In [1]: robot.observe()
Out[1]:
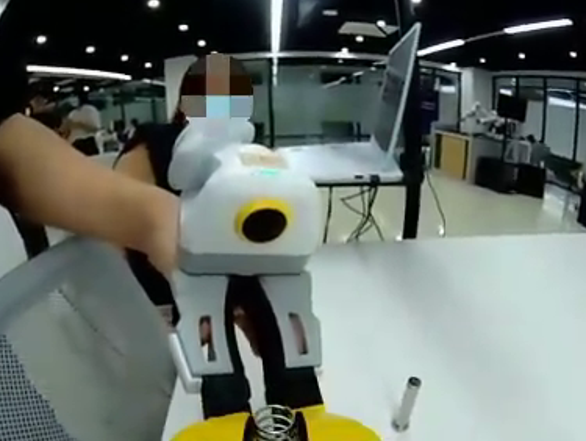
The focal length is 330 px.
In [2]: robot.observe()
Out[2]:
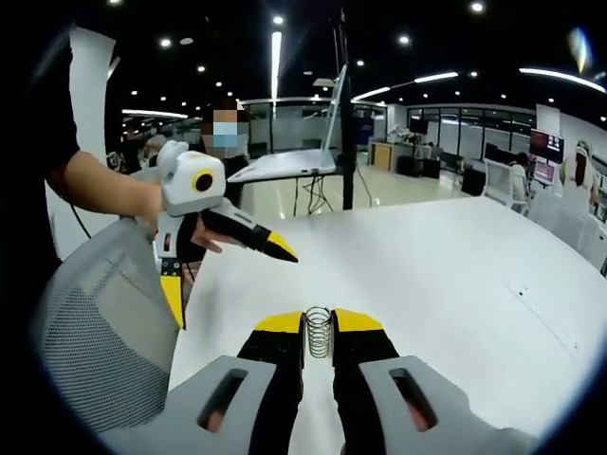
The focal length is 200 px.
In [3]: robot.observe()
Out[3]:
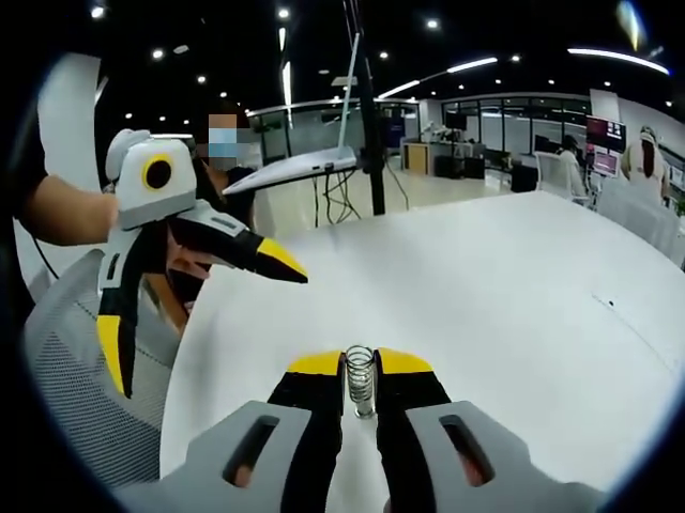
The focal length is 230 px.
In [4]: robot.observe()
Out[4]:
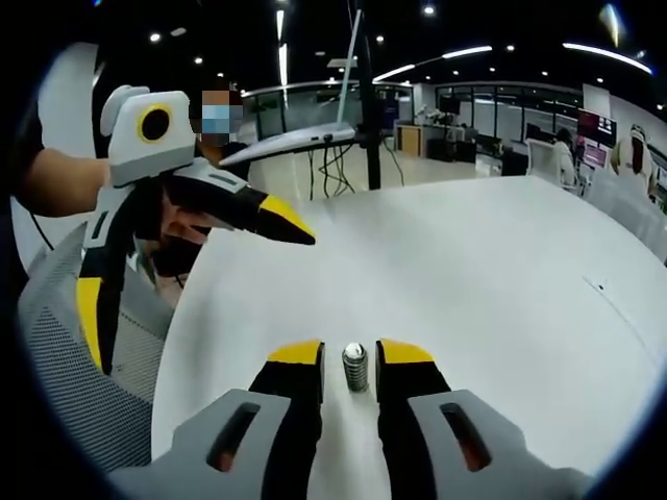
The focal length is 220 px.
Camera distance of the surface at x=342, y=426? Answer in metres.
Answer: Close to 0.12 meters.
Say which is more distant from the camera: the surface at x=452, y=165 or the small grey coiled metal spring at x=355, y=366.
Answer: The surface at x=452, y=165 is the farther one.
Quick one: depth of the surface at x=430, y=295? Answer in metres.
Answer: Roughly 0.22 meters from the viewpoint.
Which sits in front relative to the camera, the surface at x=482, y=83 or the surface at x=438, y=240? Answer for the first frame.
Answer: The surface at x=438, y=240 sits closer.
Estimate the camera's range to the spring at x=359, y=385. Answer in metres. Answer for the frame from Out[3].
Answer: 0.12 meters, roughly.
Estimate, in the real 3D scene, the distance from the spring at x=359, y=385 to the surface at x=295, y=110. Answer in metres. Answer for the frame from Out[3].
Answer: 5.98 meters or so.
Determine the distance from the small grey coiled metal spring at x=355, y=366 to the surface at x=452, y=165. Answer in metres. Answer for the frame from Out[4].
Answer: approx 5.05 meters
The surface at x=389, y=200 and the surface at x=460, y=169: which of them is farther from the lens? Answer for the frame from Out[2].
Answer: The surface at x=460, y=169 is the more distant one.
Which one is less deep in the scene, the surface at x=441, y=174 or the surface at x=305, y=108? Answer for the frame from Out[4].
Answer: Pretty sure it's the surface at x=441, y=174.
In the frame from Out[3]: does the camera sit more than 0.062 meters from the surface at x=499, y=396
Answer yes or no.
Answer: Yes
